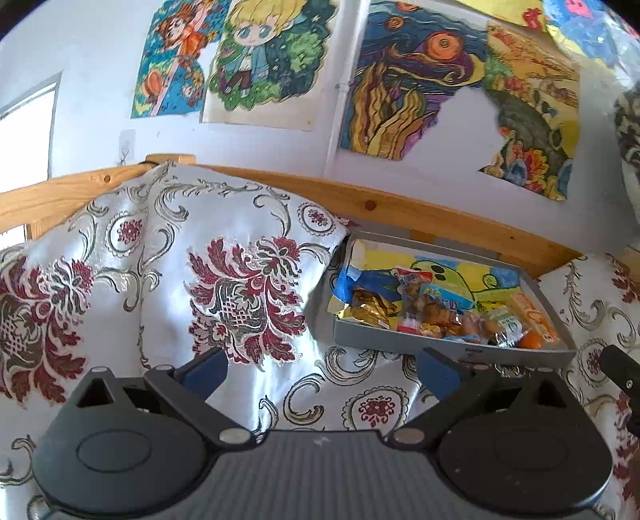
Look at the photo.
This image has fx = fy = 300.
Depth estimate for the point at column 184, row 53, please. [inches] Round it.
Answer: Depth: 20 in.
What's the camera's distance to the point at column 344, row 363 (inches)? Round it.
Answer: 13 in, roughly.
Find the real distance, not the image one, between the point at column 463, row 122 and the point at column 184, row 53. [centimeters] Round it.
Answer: approx 65 cm
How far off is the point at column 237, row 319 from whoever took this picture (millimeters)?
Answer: About 306 mm from the camera.
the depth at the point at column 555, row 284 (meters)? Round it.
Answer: 0.41 m or so.
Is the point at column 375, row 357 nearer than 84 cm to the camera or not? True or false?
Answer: True.
